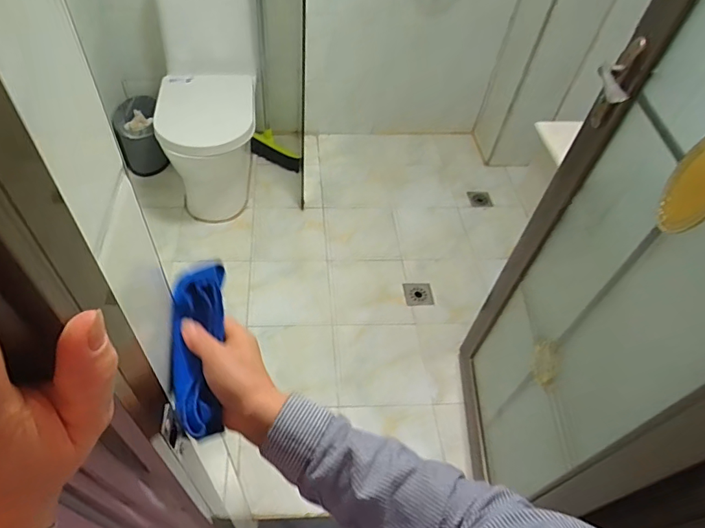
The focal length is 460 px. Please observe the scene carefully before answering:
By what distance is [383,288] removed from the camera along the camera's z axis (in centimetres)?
160.6

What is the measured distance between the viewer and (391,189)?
2035mm

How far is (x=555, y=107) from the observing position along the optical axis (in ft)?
6.175

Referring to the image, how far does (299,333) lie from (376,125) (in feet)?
3.967

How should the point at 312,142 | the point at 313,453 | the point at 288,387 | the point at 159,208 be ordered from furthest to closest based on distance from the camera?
1. the point at 312,142
2. the point at 159,208
3. the point at 288,387
4. the point at 313,453

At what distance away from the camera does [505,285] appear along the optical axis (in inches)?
48.53

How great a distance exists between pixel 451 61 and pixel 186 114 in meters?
1.172

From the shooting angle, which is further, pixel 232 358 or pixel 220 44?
pixel 220 44

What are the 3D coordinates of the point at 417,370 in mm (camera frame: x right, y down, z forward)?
(201, 333, 1451)

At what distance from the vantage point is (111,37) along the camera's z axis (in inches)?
70.86

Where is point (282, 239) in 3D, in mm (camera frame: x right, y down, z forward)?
(-269, -93, 1726)

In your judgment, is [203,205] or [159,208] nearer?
[203,205]

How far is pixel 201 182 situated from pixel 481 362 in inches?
46.81

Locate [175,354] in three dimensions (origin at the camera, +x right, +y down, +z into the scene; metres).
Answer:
(-0.159, 0.081, 0.400)

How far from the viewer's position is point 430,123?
2221 millimetres

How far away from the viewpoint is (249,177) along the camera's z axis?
2013 millimetres

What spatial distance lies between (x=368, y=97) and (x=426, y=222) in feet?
2.326

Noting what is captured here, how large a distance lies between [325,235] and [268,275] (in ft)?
0.980

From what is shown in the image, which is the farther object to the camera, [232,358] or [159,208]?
[159,208]

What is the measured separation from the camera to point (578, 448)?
84.8cm

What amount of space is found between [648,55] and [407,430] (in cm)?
111.0

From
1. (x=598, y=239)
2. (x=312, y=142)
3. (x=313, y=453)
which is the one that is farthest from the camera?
(x=312, y=142)

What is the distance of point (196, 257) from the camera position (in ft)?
5.461
